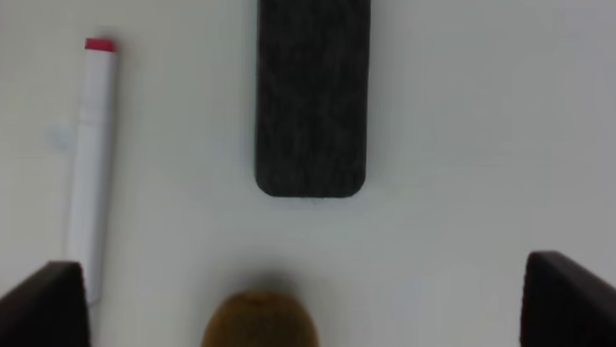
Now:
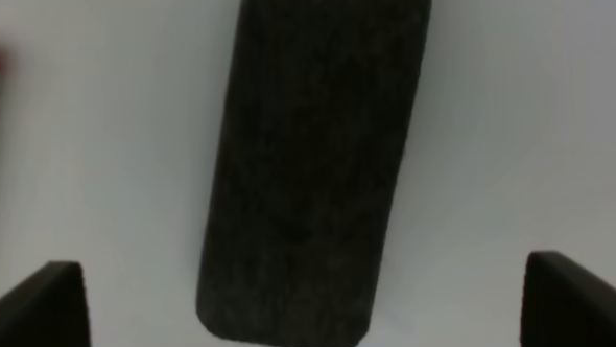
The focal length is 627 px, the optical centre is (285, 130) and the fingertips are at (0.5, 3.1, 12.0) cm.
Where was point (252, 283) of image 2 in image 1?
[289, 156]
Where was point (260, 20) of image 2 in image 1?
out of view
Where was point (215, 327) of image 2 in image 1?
[269, 189]
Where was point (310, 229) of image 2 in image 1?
[321, 117]
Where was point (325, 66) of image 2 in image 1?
[315, 16]
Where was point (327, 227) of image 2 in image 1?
[330, 115]
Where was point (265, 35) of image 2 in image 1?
[274, 0]
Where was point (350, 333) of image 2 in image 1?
[354, 182]
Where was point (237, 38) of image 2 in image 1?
[258, 6]
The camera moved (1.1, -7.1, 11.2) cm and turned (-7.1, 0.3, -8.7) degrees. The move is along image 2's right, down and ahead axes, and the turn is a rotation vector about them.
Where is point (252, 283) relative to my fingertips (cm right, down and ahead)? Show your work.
Match in image 1: (289, 156)
Lens distortion: small
Corrected for the turn = (289, 156) rotated by (7.1, -0.3, 8.7) degrees = (288, 79)
Disparity in y = 79 − 283 = -204 px
Pixels from centre = 79 − 130 = -51 px
Depth = (focal length × move down − pixels from centre × move ahead) / disparity = (627 × (-7.1) − (-51) × 11.2) / (-204) = (-4451.7 − (-571.2)) / (-204) = -3880.5 / (-204) = 19.0 cm
Right of the camera = (x − centre x) × depth / focal length = (252 − 285) × 19.0 / 627 = -1.0 cm
Down from the camera = (y − centre y) × depth / focal length = (283 − 130) × 19.0 / 627 = 4.6 cm
From the fingertips = (right, down, depth) − fingertips = (-1.0, 4.6, 19.0) − (0.5, 3.1, 12.0) = (-1.5, 1.5, 7.0) cm
Would closing now pinch that exact spot? no
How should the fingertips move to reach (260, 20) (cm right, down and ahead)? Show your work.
Match in image 1: out of view, so can't triangulate
Depth by eye ≈ 18.1 cm
Right of the camera = (x − centre x) × depth / focal length = (260 − 285) × 18.1 / 627 = -0.7 cm
Down from the camera = (y − centre y) × depth / focal length = (20 − 130) × 18.1 / 627 = -3.2 cm
From the fingertips = (right, down, depth) − fingertips = (-0.7, -3.2, 18.1) − (0.5, 3.1, 12.0) = (-1.2, -6.3, 6.1) cm
Would closing now pinch that exact spot? no
